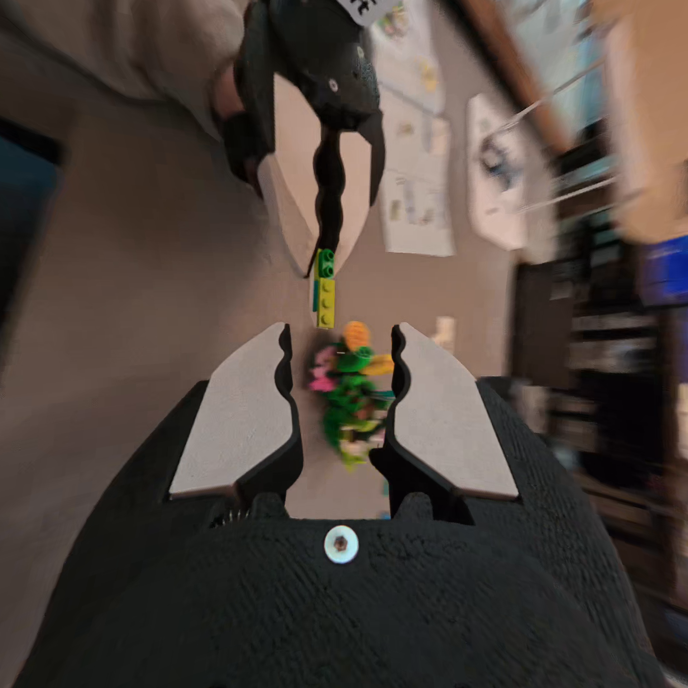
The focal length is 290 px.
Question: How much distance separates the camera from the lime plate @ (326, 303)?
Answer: 13.8 cm

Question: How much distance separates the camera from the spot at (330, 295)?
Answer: 14.2 cm

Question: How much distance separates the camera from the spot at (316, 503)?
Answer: 26.6 cm

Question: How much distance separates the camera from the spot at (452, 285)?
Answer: 41.5 cm

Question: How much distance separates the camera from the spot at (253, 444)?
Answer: 7.2 cm

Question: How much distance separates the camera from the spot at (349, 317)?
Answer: 29.8 cm

